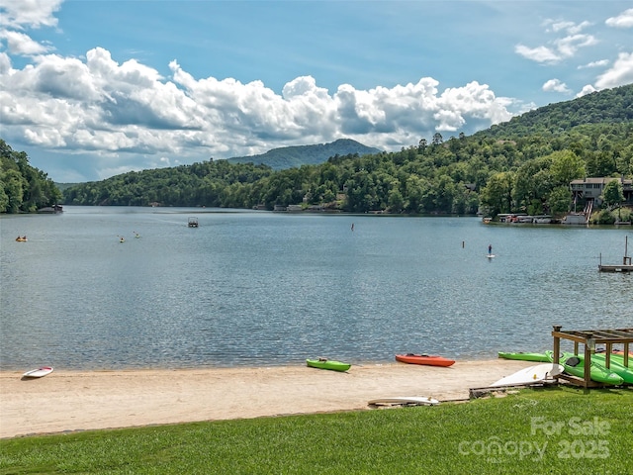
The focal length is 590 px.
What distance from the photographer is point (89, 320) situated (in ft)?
151

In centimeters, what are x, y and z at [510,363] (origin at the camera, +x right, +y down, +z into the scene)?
(1099, 713, 3319)

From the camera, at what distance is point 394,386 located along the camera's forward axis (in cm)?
2797

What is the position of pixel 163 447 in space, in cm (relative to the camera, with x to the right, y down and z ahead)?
(-438, 603, 1684)

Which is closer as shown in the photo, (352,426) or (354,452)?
(354,452)

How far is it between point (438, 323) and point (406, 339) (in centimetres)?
652

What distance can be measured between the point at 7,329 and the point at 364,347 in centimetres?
2603

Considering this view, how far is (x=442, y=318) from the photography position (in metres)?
47.7

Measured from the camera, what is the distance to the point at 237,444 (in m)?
16.6

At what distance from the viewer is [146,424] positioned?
72.0 feet

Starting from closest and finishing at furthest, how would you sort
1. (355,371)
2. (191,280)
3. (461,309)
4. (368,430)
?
(368,430) → (355,371) → (461,309) → (191,280)

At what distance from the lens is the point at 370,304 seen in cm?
5384

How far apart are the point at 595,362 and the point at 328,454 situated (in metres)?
14.3

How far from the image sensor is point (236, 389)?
92.2ft

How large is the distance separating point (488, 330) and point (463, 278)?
95.5 ft

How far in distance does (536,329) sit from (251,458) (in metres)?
33.4

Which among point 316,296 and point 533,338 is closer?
point 533,338

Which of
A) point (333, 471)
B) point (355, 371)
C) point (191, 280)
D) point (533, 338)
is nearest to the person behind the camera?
point (333, 471)

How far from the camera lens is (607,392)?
72.3 ft

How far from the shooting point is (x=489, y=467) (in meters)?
13.4

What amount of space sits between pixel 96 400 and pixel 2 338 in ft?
59.4

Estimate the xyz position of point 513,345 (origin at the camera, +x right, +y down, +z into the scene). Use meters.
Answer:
(12.92, 7.09, 38.44)

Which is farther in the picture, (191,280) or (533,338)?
(191,280)
